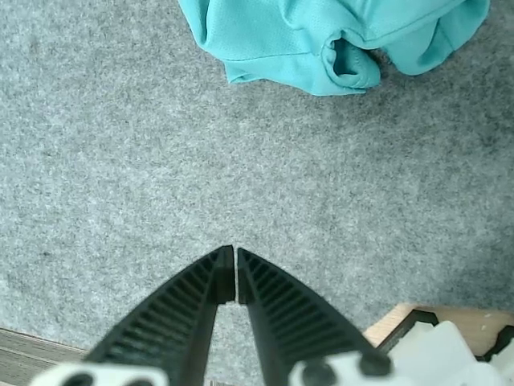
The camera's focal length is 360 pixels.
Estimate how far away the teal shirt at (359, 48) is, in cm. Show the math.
Physical size ≈ 13.8 cm
Opposite edges: (201, 48), (458, 48)
Apparent size = 458 - 201 = 257 px
Depth = focal length * physical size / apparent size = 360 * 13.8 / 257 = 19.3 cm
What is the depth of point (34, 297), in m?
0.304
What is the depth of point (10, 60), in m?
0.272
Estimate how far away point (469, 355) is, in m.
0.171
